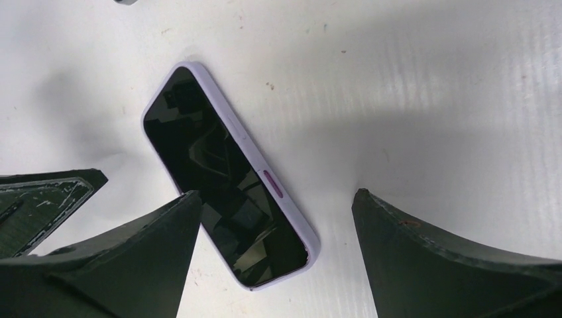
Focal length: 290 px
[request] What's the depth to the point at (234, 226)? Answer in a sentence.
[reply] Along the camera's viewing axis, the point at (234, 226) is 192 mm out.
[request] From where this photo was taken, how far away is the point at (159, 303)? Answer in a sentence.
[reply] Relative to the camera, the point at (159, 303) sits at a depth of 97 mm.
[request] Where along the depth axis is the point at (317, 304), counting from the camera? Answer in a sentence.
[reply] From where the picture was taken, the point at (317, 304) is about 185 mm away.
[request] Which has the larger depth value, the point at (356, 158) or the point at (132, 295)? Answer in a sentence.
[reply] From the camera's viewpoint, the farther of the point at (356, 158) and the point at (132, 295) is the point at (356, 158).
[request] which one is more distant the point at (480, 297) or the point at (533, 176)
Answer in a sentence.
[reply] Comparing the point at (533, 176) and the point at (480, 297), the more distant object is the point at (533, 176).
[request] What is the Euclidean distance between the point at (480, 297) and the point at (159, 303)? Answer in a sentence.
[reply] The direct distance between the point at (480, 297) and the point at (159, 303) works out to 93 mm.
